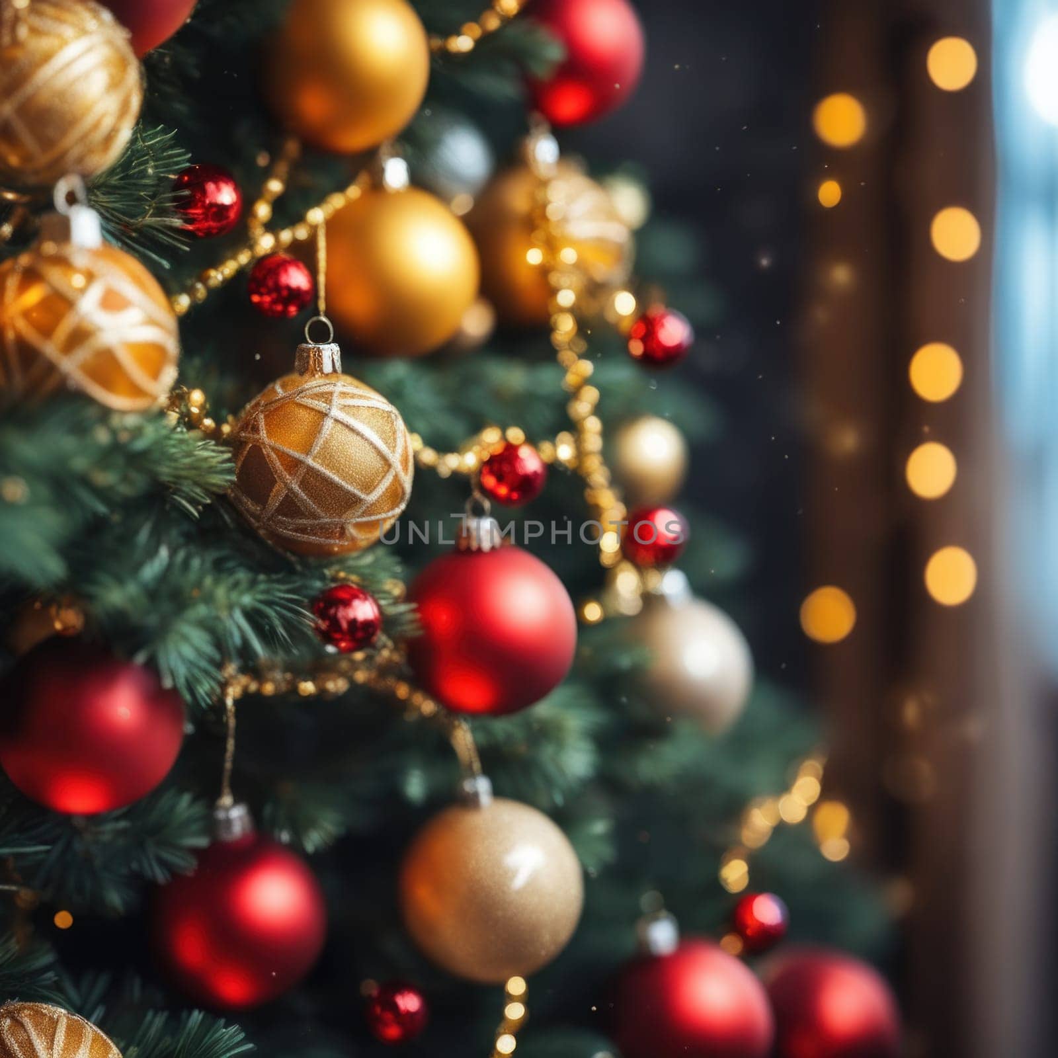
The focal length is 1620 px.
- distance camera to the gold lattice patterned bauble at column 322, row 459 (mm): 520
- nearest to cam (the point at column 353, row 622|the point at column 473, row 21): point at column 353, row 622
- the matte red bauble at column 241, row 922 depth (mm): 566
